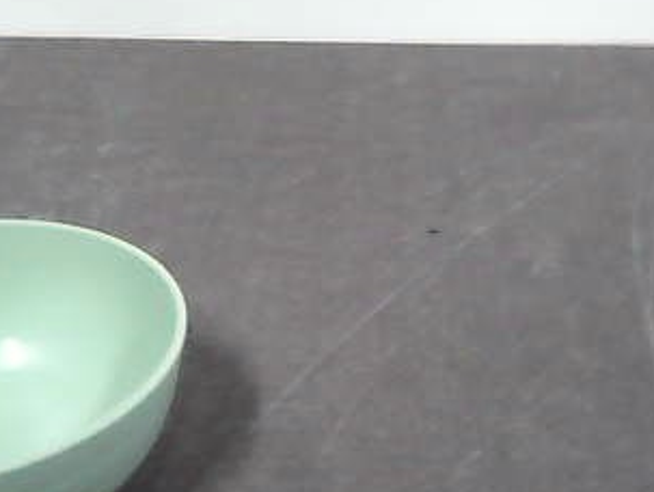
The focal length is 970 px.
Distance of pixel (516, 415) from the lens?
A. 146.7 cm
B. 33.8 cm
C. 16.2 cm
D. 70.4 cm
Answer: B
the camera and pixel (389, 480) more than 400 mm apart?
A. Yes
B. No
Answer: B
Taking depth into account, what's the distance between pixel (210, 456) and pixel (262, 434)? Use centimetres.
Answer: 2.0 cm
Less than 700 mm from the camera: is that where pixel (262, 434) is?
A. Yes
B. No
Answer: A
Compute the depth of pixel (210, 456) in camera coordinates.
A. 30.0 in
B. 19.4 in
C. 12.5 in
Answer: C
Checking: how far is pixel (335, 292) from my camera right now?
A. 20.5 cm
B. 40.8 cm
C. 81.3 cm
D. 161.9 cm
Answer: B
